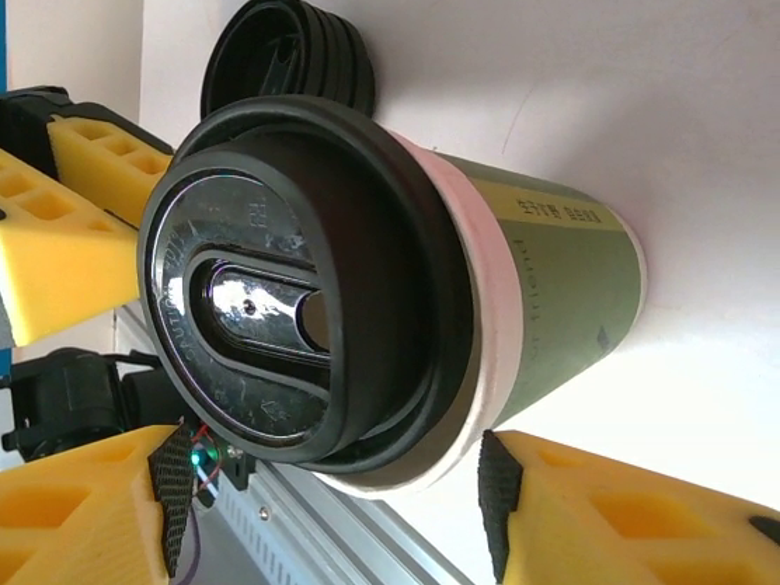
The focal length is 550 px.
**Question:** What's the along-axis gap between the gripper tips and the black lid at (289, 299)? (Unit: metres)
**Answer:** About 0.020 m, forward only.

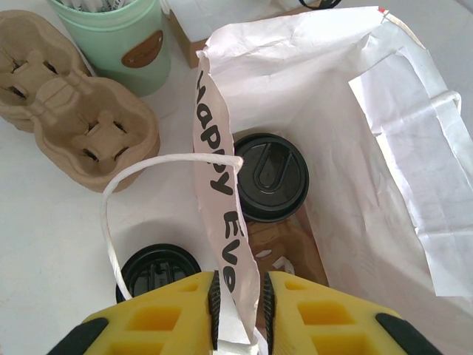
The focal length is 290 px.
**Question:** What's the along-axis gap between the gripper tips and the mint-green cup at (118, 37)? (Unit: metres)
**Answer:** About 0.248 m, forward only.

